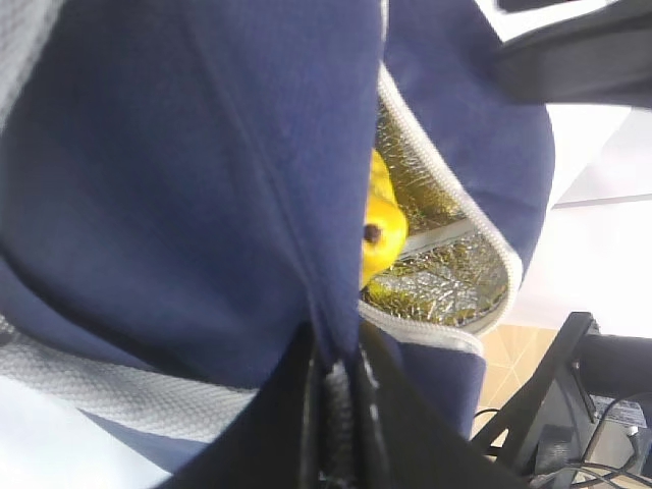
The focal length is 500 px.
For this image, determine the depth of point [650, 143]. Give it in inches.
30.4 in
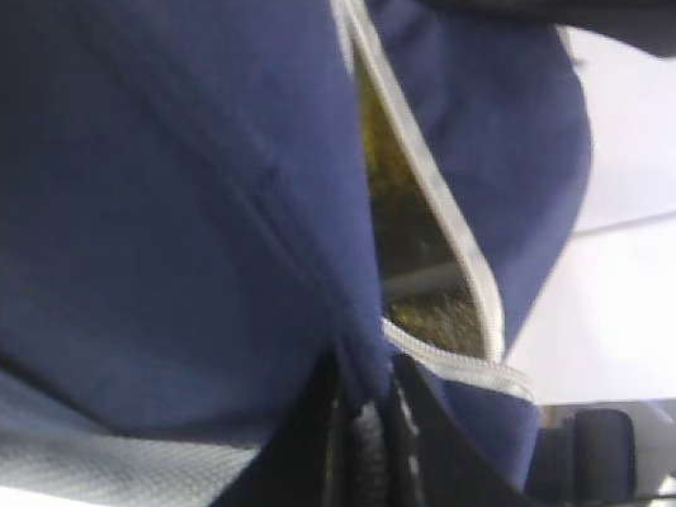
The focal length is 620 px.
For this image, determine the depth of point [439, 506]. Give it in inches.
2.8 in
